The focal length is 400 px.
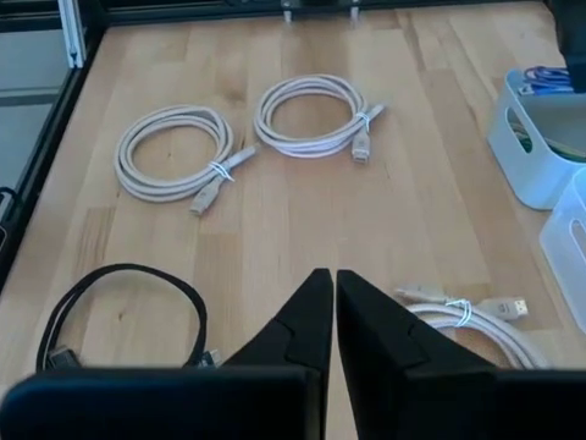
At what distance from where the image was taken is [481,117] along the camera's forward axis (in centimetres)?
49.1

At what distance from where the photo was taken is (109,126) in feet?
1.674

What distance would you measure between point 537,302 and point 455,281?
7.3 centimetres

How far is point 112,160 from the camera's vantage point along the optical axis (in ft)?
1.530

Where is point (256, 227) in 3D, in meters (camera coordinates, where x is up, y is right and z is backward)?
(-0.008, -0.037, -0.412)

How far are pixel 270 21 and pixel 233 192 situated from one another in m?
0.349

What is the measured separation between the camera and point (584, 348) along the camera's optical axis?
330 millimetres

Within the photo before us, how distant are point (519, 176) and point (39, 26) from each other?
2.427 ft

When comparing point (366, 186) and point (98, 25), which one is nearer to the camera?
point (366, 186)

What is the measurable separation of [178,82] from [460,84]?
0.387 meters

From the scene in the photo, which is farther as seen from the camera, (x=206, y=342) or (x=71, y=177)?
(x=71, y=177)

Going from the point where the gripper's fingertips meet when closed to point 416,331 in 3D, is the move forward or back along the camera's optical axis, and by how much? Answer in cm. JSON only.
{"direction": "back", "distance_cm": 3.9}

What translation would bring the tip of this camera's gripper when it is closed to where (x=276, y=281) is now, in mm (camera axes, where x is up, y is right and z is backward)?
(-40, -28, -268)

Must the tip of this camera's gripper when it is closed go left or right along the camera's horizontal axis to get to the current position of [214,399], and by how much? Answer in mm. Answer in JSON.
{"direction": "left", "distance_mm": 19}

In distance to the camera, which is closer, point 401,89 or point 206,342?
point 206,342

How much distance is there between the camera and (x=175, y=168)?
0.464 metres

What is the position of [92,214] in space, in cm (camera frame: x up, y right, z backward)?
(0.6, -21.8, -43.2)

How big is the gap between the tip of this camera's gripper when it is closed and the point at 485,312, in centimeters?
27.8

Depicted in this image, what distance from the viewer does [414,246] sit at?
392 mm

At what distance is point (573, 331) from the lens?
338mm

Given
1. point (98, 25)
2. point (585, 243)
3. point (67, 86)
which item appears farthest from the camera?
point (98, 25)

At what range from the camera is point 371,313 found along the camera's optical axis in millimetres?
78

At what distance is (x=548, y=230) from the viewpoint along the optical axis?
0.374m

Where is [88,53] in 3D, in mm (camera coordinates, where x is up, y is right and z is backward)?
(255, -312, -604)

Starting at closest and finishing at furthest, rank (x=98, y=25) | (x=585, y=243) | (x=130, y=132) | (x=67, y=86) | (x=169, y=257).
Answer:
(x=585, y=243) → (x=169, y=257) → (x=130, y=132) → (x=67, y=86) → (x=98, y=25)

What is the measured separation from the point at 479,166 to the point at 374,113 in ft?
0.449

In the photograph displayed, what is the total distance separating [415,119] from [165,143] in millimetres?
311
